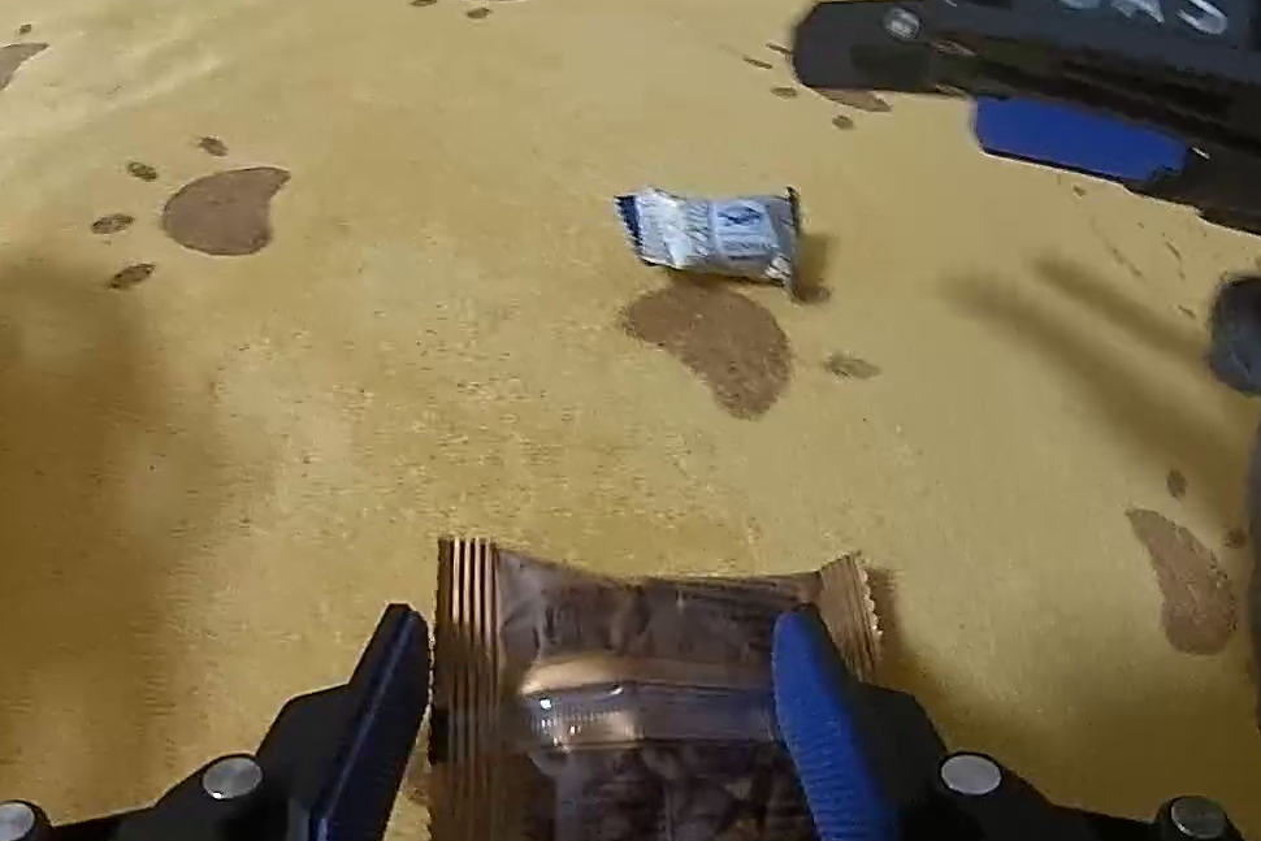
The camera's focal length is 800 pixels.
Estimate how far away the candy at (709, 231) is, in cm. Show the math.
Actual span ≈ 4.8 cm
Edge pixels: (622, 221), (800, 242)
Span in pixels = sqrt((800 - 622)^2 + (242 - 221)^2) = 179 px
Distance from the camera = focal length * actual span / span in pixels = 800 * 4.8 / 179 = 21.5 cm
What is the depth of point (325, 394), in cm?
16.9
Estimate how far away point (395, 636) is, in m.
0.10
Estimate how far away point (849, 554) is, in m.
0.16
